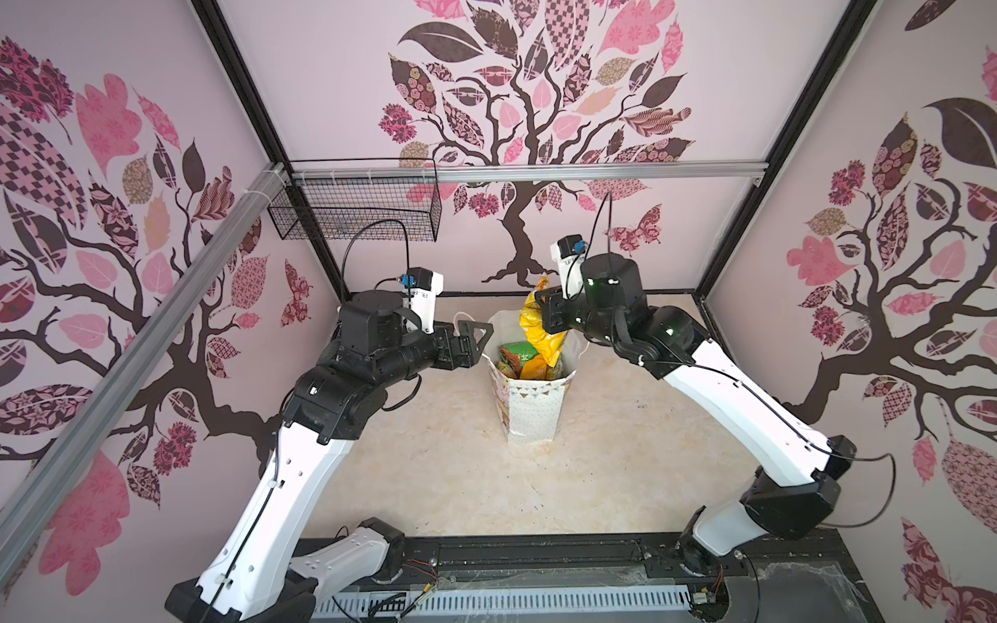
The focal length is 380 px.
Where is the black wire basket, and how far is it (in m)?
(396, 202), 1.093 m
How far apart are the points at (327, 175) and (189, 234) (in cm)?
35.0
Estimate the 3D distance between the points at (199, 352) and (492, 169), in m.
0.74
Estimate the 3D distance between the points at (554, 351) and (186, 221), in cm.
68.8
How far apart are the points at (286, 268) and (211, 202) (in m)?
0.26
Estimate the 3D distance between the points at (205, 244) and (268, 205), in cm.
17.3
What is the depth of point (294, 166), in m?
0.93
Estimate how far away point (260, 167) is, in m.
0.87
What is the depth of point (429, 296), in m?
0.54
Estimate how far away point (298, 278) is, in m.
1.02
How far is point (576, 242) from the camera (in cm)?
55.2
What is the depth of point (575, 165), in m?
0.95
